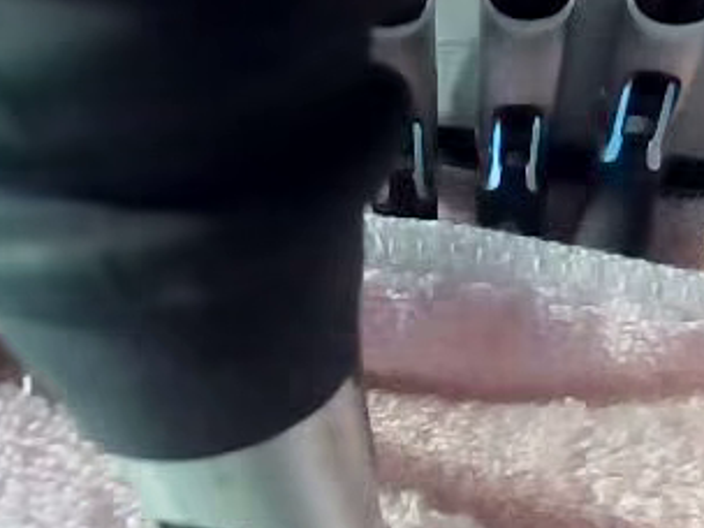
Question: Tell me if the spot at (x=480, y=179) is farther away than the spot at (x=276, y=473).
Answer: yes

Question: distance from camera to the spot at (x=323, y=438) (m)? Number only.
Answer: 0.067

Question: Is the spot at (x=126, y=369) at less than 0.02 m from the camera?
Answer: no

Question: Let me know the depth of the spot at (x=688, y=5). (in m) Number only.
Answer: 0.104

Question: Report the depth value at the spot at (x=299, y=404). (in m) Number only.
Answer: 0.065

